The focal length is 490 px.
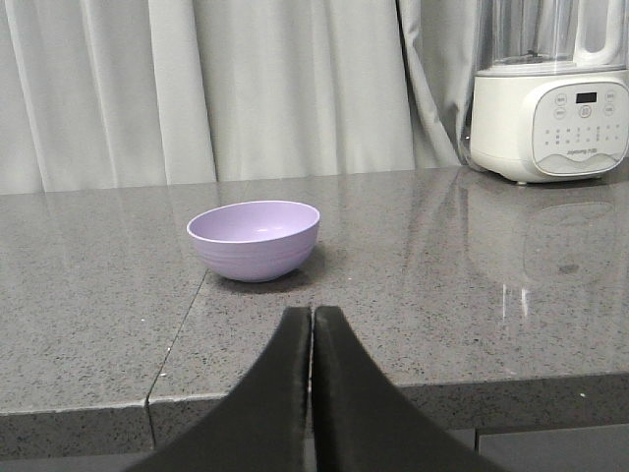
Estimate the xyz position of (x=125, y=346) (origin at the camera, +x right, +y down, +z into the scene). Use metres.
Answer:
(-0.150, 0.101, 0.393)

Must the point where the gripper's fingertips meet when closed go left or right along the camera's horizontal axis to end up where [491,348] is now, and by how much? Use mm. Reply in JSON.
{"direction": "right", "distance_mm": 131}

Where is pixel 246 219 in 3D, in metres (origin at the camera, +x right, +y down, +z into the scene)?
(-0.076, -0.001, 0.553)

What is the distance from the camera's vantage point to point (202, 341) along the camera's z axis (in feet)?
1.28

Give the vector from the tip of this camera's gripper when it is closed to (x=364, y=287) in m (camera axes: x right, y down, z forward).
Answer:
(0.048, 0.034, 0.345)

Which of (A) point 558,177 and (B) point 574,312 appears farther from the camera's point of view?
(A) point 558,177

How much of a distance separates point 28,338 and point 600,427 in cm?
45.5

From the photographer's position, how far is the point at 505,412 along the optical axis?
336 millimetres

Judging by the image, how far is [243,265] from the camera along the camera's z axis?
17.63 inches

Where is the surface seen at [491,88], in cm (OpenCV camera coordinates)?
(28.0, -20.8, 77.2)

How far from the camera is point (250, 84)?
0.91 metres

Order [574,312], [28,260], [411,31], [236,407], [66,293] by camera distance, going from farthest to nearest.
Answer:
[411,31] > [28,260] > [66,293] > [574,312] > [236,407]

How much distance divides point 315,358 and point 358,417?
2.7 centimetres

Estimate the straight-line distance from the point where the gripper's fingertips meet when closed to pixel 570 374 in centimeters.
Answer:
27.9

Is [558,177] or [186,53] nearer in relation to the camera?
[558,177]

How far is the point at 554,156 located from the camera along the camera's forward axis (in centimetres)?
72.3

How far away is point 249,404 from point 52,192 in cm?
99.1

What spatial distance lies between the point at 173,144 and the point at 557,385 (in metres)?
0.77

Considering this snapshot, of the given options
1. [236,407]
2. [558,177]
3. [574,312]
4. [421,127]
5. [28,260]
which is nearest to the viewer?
[236,407]

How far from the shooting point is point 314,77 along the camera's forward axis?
90.7 cm

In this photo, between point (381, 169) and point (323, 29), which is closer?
point (323, 29)

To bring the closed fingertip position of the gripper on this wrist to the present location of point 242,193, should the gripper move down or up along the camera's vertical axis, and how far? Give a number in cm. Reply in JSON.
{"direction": "up", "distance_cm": 7.7}

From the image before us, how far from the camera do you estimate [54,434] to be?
0.33 m

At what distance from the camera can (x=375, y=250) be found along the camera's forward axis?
0.56 meters

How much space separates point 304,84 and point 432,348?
0.65 meters

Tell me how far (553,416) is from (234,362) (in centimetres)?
22.6

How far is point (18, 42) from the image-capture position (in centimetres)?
85.3
